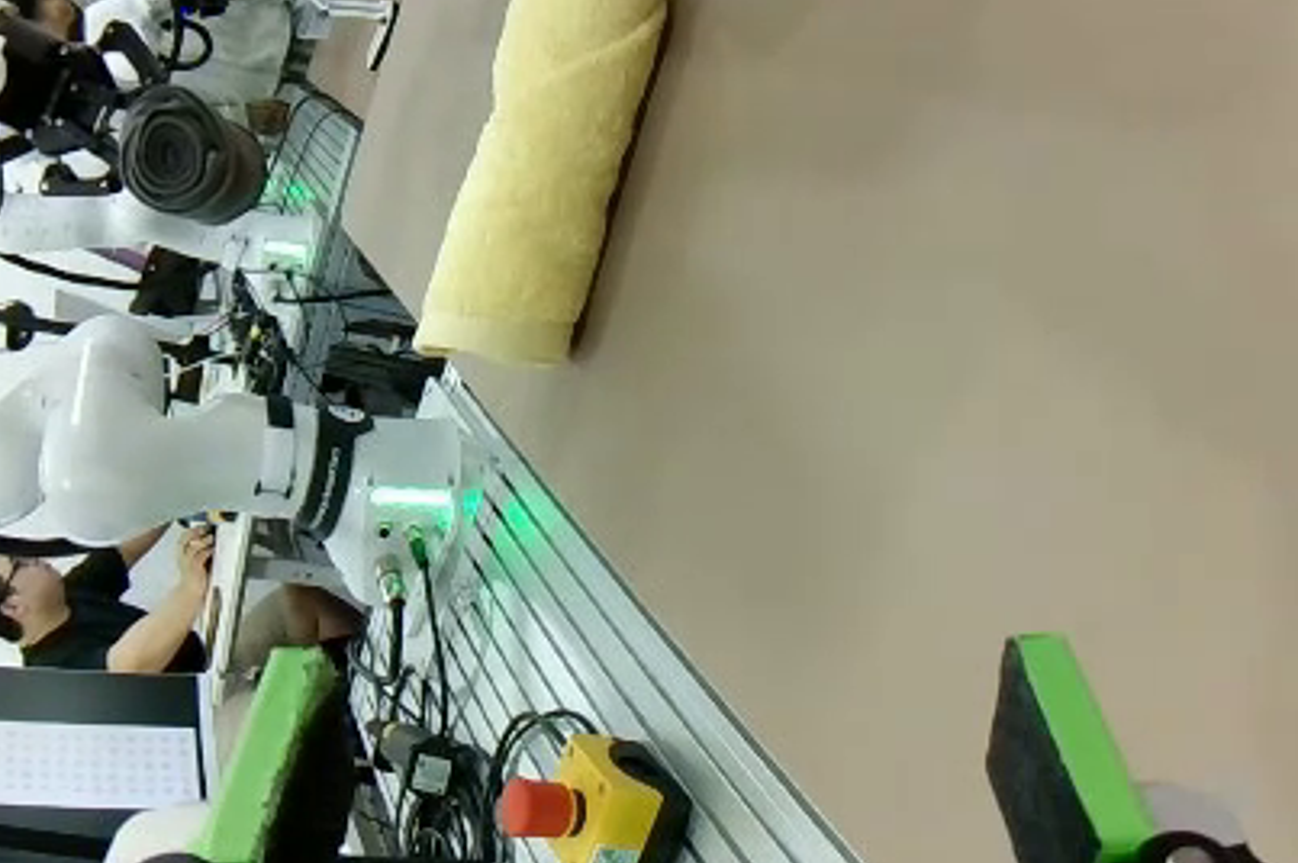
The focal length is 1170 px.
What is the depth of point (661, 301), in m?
0.532
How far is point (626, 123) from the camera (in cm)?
57.8
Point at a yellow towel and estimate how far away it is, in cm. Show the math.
Pixel: (536, 156)
Edge pixels: (479, 140), (618, 180)
Size in the image = sqrt((618 - 479)^2 + (180 - 140)^2) = 145 px
Real size: about 7.3 cm
Distance from the camera = focal length * real size / size in the image = 1170 * 7.3 / 145 = 58.9 cm
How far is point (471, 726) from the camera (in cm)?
100.4
